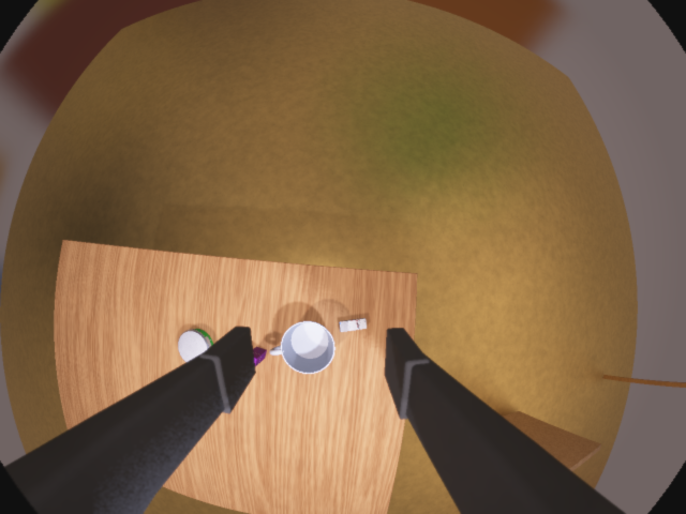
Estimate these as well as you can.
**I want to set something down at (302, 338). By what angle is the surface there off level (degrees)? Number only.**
0

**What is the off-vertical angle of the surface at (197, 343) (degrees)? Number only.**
89

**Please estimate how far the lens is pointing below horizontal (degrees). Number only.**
78

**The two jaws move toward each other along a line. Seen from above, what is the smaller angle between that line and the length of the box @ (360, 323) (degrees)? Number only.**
7

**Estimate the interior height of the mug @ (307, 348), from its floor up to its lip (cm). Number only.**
9

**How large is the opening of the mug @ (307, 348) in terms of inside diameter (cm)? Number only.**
9

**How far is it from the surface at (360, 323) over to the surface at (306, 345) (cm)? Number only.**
13

